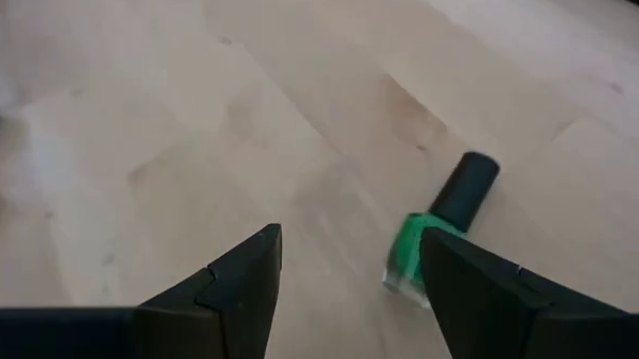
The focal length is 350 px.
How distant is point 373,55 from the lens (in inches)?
7.37

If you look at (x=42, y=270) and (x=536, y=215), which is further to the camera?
(x=42, y=270)

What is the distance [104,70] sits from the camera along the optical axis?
0.22 meters

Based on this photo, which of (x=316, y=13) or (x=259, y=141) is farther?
(x=316, y=13)

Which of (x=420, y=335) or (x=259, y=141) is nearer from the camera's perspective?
(x=420, y=335)

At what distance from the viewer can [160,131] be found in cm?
19.0

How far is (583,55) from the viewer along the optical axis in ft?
0.54

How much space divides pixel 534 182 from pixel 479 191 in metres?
0.03

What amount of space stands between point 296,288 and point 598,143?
13.9 centimetres

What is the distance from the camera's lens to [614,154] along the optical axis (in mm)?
141

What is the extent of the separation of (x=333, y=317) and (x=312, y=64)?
0.431ft

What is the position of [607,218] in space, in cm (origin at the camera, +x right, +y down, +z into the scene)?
(10.9, 1.5, 13.1)

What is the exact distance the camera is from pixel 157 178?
0.18 metres

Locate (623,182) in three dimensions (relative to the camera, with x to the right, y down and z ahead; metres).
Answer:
(0.119, 0.001, 0.136)

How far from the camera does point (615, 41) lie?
0.539 feet

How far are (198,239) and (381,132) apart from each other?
3.87 inches

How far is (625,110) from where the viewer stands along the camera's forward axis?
14.8cm

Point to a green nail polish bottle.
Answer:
(440,222)
